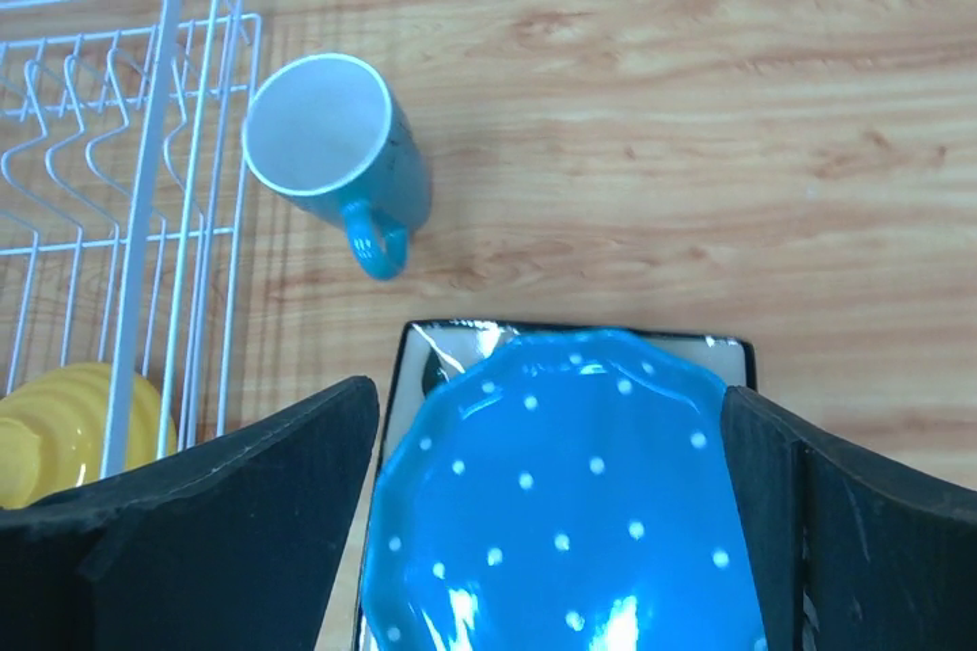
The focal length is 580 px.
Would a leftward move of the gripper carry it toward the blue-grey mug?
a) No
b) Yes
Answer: b) Yes
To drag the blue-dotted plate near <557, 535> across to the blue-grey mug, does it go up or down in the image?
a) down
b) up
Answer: b) up
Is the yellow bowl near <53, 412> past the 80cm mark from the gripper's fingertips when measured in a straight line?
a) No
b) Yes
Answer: a) No
